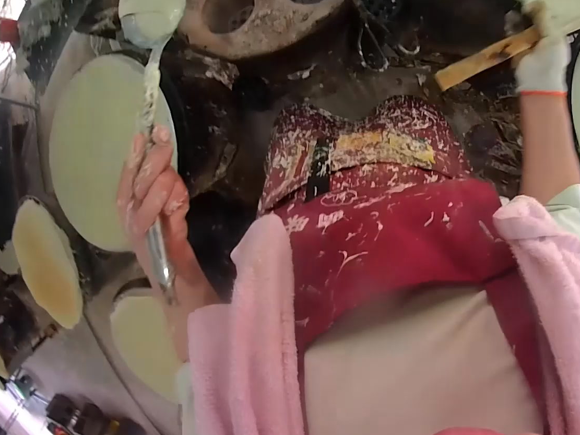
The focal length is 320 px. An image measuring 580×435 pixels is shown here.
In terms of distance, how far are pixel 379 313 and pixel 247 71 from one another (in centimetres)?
83.4

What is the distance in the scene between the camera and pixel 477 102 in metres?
0.856

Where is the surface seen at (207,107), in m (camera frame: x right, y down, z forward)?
(-0.212, -0.253, 0.729)

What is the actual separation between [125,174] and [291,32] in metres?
0.382

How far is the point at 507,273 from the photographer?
0.205m

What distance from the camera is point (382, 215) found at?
247mm

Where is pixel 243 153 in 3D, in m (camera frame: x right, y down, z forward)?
(-0.185, -0.236, 1.205)

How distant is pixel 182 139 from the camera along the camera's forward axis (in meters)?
0.557

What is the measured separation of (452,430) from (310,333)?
151 millimetres

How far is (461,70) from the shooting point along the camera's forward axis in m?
0.363

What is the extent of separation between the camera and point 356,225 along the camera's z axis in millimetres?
263

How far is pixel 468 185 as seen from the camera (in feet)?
0.844

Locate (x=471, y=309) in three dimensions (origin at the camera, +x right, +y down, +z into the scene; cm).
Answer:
(12.3, 6.7, 19.2)

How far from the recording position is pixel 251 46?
0.503 m

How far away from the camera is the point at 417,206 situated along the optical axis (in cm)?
24.4

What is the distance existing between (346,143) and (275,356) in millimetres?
342
